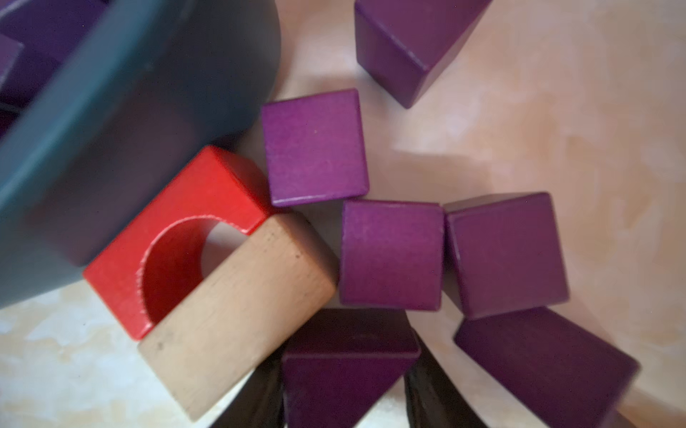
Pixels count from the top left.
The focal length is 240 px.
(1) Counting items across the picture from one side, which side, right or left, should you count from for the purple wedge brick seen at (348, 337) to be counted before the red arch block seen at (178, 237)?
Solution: right
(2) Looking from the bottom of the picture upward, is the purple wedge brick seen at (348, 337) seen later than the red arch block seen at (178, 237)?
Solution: no
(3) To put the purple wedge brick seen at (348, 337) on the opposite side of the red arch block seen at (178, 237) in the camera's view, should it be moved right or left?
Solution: left
